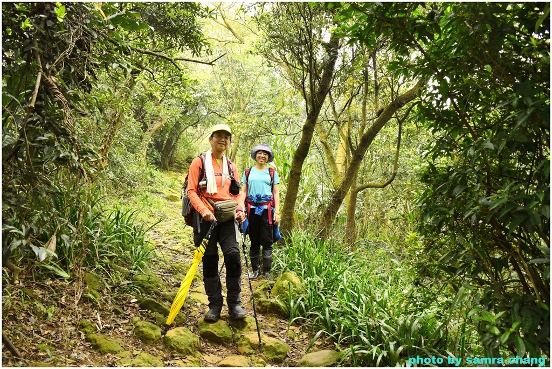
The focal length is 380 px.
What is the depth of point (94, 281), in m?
3.881
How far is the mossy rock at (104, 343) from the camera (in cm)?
302.9
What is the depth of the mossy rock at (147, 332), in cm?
332.6
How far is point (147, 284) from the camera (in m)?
4.297
